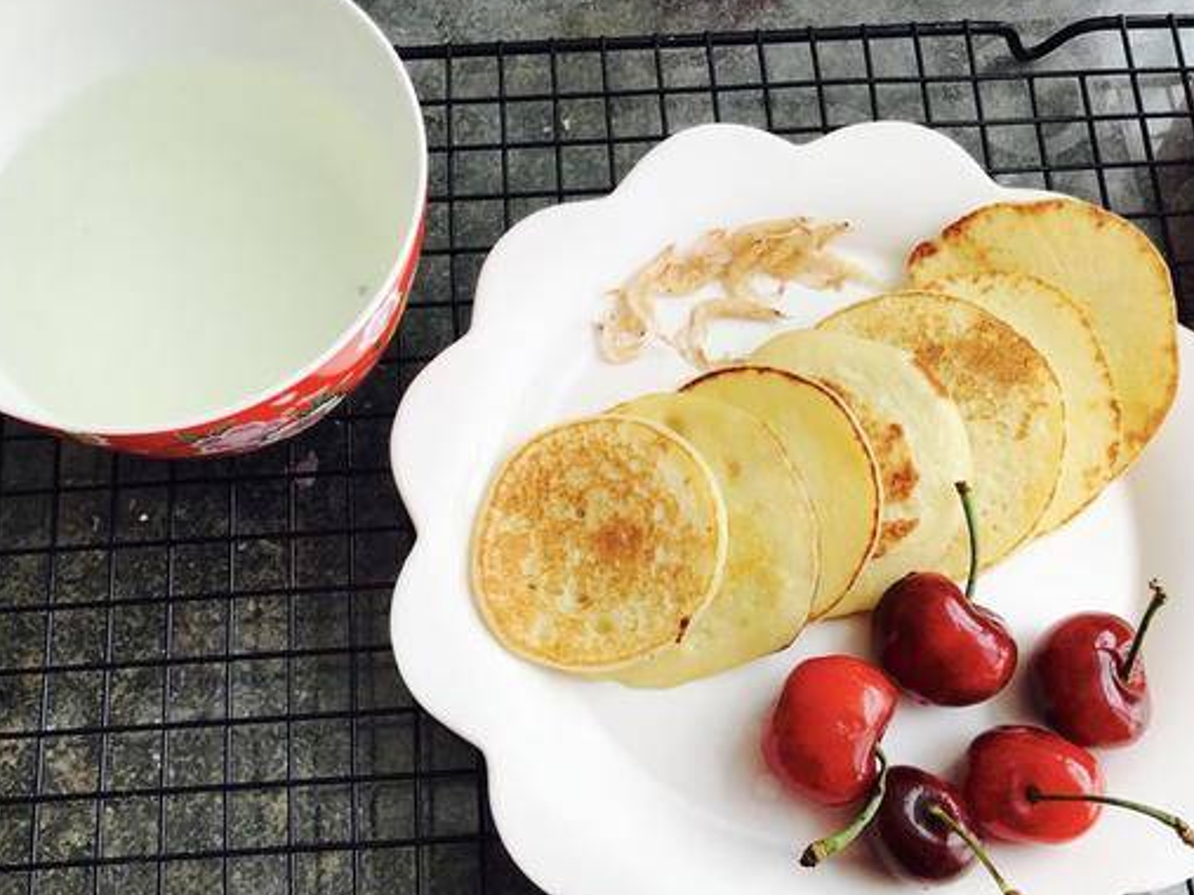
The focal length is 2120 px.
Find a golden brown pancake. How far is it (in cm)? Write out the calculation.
Location: (1089, 281)
Edges: (980, 208), (1178, 373)
Size in the image = √((1178 - 980)² + (373 - 208)²) = 258 px
Real size ≈ 5.4 cm
Distance = focal length × real size / size in the image = 2120 × 5.4 / 258 = 44.4 cm
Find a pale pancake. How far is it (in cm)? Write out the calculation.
Location: (752, 547)
Edges: (735, 408), (743, 663)
Size in the image = √((743 - 735)² + (663 - 408)²) = 255 px
Real size ≈ 5.1 cm
Distance = focal length × real size / size in the image = 2120 × 5.1 / 255 = 42.4 cm
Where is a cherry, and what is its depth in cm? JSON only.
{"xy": [919, 832], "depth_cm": 41.1}
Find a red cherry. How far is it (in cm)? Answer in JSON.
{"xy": [1042, 787], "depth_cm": 41.3}
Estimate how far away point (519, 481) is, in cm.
43.5
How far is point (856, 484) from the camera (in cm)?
41.9
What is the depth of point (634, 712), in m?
0.432
